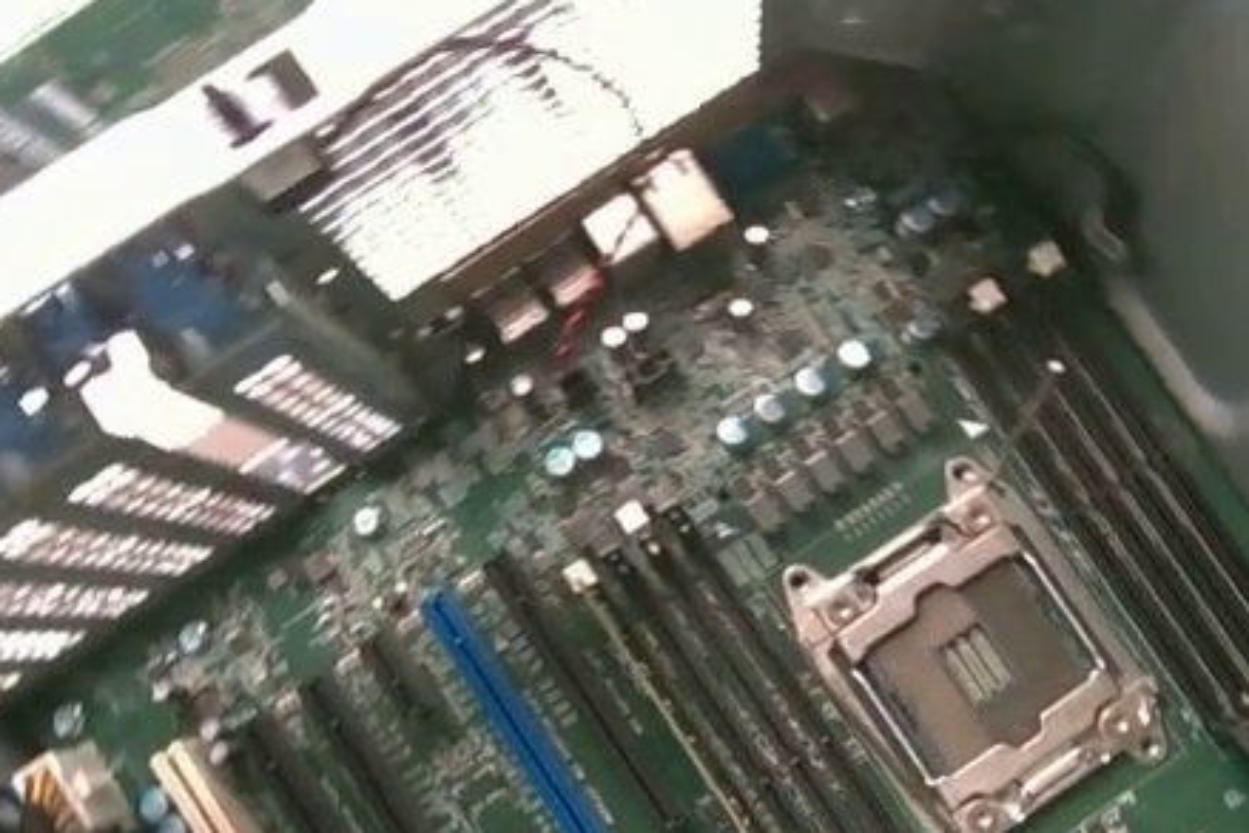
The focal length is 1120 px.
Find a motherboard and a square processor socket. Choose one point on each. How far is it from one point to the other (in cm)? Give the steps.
Motherboard: pixel (815, 538), depth: about 32.2 cm
Square processor socket: pixel (963, 638), depth: about 31.8 cm
Offset in the image plane: about 5.0 cm
Depth offset = 32.2 - 31.8 = 0.4 cm
Straight-line distance = sqrt(offset in the image plane^2 + depth offset^2) = sqrt(5.0^2 + 0.4^2) = 5.0 cm
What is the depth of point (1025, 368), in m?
0.325
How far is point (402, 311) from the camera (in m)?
0.292
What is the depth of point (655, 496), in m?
0.304
